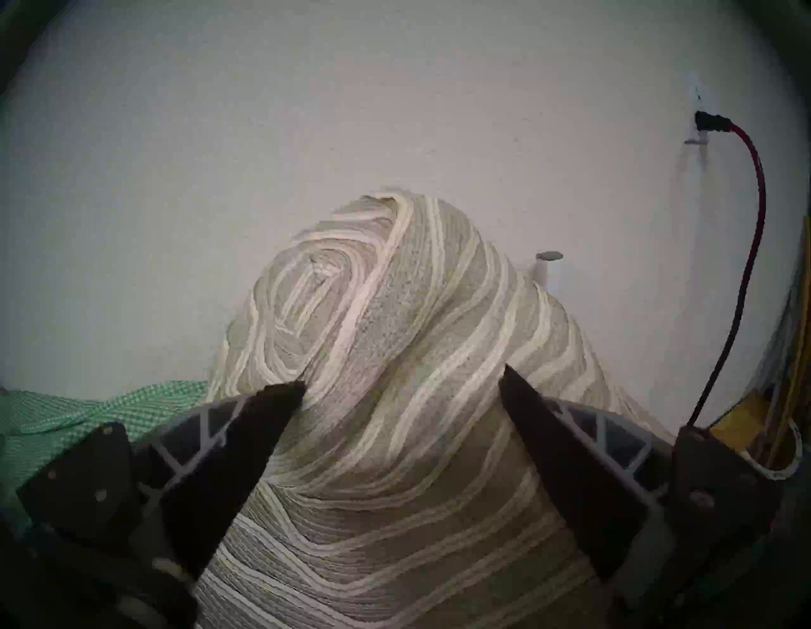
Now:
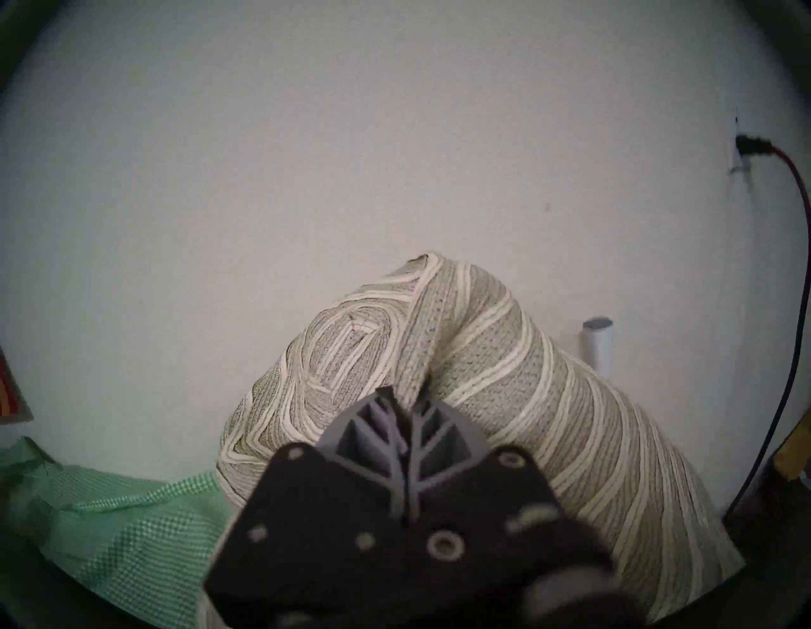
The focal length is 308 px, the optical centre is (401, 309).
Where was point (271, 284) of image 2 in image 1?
[240, 182]
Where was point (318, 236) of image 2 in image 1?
[294, 135]
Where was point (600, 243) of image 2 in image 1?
[560, 182]
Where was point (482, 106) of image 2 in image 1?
[468, 35]
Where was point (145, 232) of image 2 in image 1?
[117, 122]
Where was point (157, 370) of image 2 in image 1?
[111, 273]
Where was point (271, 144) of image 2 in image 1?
[259, 40]
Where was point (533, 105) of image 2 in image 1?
[513, 44]
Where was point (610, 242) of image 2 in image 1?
[569, 182]
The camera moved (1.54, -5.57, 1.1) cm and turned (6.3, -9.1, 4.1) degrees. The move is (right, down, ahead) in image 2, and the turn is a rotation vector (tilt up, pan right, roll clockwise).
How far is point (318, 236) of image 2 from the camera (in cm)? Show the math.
In image 1: (294, 135)
Lens distortion: too large to triangulate
Depth by eye ≈ 29.3 cm
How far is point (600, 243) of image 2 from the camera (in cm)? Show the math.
In image 1: (560, 182)
Lens distortion: too large to triangulate
Depth by eye ≈ 31.2 cm
